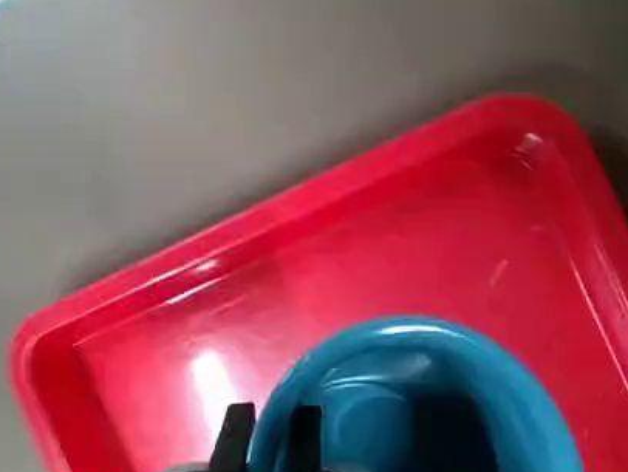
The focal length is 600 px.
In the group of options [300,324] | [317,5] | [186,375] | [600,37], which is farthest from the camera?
[186,375]

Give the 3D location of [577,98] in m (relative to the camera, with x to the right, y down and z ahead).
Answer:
(0.123, -0.064, 0.277)

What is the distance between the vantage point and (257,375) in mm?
337

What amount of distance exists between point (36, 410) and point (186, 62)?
21.8 cm

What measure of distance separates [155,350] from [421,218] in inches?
6.82

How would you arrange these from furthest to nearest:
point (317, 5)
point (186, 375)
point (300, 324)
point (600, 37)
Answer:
point (186, 375) > point (300, 324) > point (317, 5) > point (600, 37)

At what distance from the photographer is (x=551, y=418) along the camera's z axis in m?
0.135

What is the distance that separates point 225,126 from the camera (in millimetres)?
325

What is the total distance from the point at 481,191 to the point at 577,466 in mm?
178

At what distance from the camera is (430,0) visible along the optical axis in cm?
28.9

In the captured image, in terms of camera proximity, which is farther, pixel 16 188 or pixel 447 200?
pixel 16 188

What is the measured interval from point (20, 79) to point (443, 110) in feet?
0.824

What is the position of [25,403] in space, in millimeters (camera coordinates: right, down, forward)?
(-168, 97, 347)

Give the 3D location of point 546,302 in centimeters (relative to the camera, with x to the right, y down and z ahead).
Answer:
(11.3, 3.2, 29.1)

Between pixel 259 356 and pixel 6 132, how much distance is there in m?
0.208

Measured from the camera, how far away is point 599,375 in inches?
11.36

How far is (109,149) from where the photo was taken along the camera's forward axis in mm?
346

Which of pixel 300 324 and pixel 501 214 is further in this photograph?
pixel 300 324

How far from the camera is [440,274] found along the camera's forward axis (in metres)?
0.303

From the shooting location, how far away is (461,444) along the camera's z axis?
0.170 metres

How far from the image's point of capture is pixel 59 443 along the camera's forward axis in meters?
0.346

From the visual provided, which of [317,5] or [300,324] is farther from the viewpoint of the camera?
[300,324]

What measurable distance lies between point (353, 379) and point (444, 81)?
170mm
